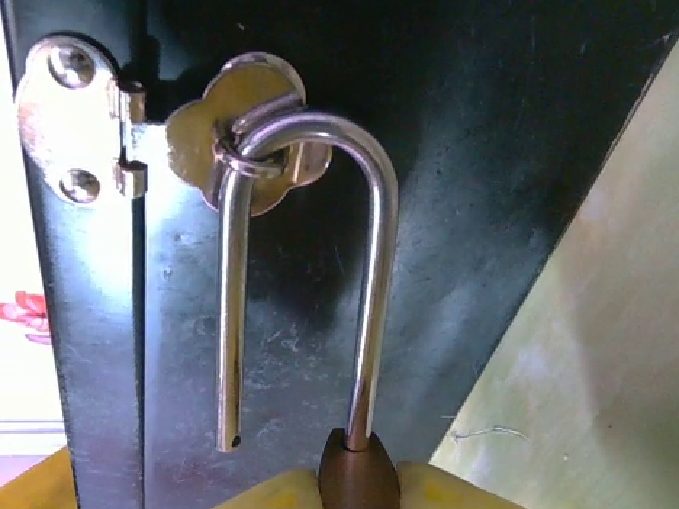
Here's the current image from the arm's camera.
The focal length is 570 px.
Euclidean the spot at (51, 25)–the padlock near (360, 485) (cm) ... 7.2
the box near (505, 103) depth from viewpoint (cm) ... 8.1
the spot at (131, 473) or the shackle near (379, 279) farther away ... spot at (131, 473)
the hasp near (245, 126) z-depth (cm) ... 7.4
